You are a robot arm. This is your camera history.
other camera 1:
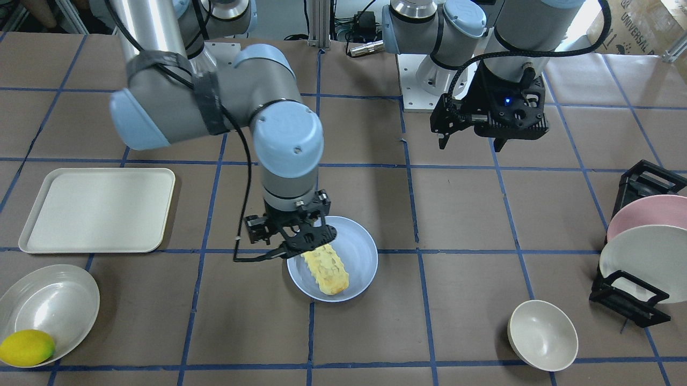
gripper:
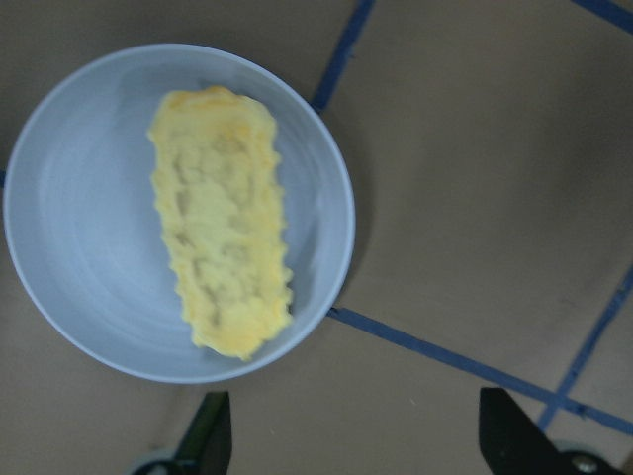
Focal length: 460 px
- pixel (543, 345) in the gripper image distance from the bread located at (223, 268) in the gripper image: 23 cm
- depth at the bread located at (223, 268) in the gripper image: 25 cm
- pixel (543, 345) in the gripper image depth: 32 cm
